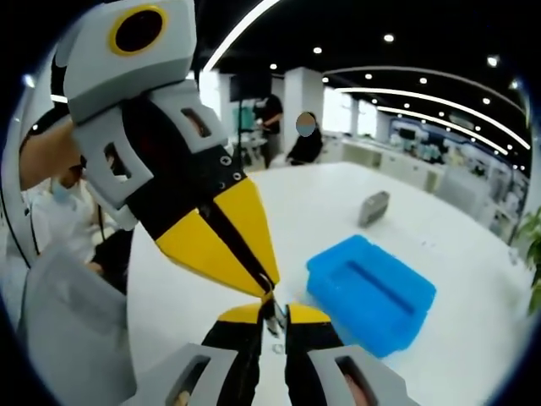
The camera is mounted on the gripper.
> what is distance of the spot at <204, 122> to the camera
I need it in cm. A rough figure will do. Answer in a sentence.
The spot at <204, 122> has a depth from the camera of 8 centimetres.
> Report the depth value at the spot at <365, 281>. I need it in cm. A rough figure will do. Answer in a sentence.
From the viewpoint of this photo, the spot at <365, 281> is 25 centimetres away.
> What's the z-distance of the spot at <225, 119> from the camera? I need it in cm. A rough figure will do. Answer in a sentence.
The distance from the camera to the spot at <225, 119> is 335 centimetres.
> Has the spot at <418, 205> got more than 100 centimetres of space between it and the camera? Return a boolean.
false
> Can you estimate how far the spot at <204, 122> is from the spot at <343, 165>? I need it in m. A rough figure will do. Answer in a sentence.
Measured point to point, the spot at <343, 165> and the spot at <204, 122> are 1.06 metres apart.
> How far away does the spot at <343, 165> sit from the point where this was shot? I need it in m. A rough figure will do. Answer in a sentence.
In camera coordinates, the spot at <343, 165> has a depth of 1.00 metres.
